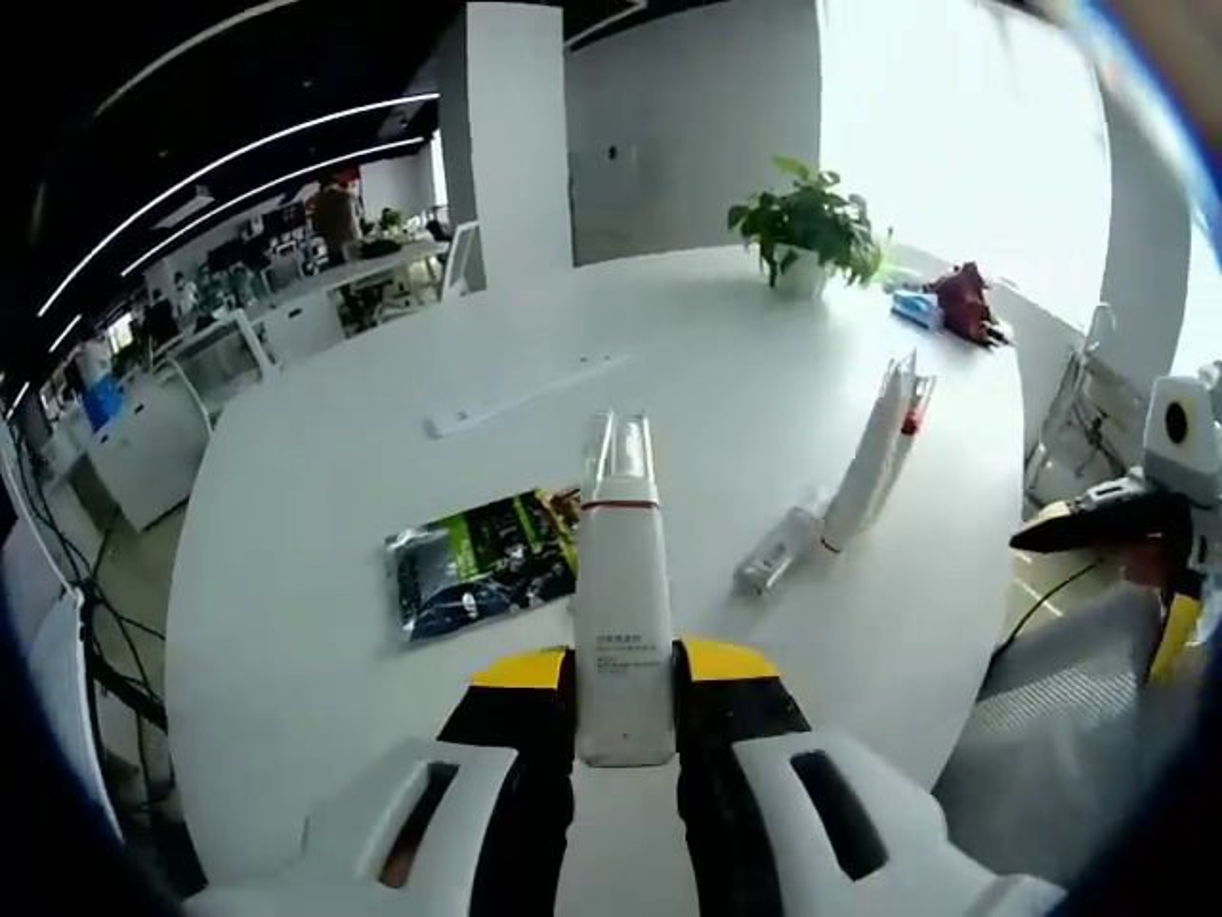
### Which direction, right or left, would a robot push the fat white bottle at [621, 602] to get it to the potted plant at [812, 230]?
Right

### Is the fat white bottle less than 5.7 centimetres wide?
Yes

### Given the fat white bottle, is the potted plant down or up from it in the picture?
Up

